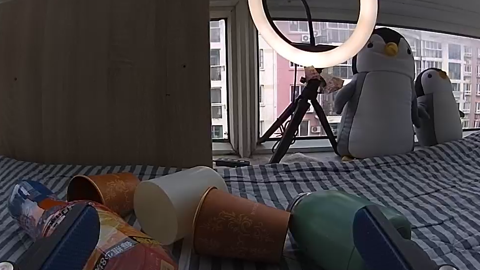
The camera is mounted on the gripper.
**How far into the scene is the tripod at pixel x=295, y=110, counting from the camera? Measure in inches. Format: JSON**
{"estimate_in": 22.7}

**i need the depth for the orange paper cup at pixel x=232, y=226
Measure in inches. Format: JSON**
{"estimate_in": 10.4}

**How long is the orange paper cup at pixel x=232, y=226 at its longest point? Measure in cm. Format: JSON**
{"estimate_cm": 8.6}

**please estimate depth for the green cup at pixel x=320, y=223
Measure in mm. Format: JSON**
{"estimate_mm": 254}

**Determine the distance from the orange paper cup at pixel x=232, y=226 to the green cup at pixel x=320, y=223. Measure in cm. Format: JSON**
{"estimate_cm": 8.0}

